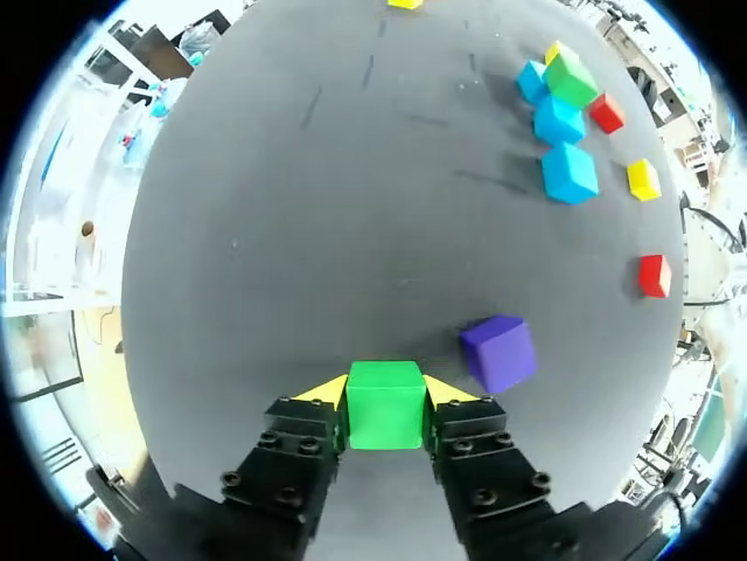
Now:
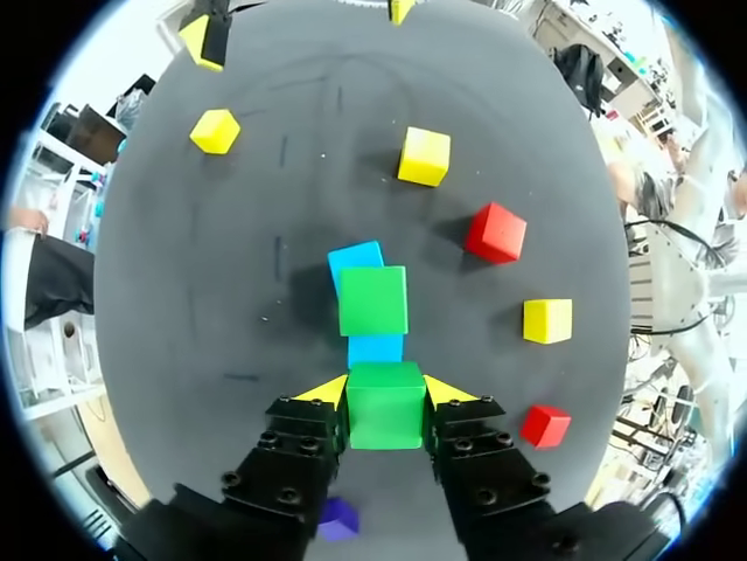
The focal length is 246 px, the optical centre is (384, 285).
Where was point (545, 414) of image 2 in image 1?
[656, 256]
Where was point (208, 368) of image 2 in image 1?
[375, 110]
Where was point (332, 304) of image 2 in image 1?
[517, 100]
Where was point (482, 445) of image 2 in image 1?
on the gripper
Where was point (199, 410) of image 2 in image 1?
[328, 156]
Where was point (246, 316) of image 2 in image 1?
[441, 82]
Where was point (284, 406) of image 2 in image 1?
on the gripper
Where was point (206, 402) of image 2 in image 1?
[349, 144]
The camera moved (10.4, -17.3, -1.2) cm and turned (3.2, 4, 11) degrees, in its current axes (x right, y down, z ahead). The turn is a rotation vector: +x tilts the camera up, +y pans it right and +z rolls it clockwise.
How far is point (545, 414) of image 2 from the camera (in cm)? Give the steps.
Match in image 1: (656, 256)
Lens distortion: too large to triangulate
Estimated depth ≈ 14.9 cm
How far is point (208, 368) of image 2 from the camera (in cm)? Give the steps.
Match in image 1: (375, 110)
Lens distortion: too large to triangulate
Estimated depth ≈ 15.2 cm
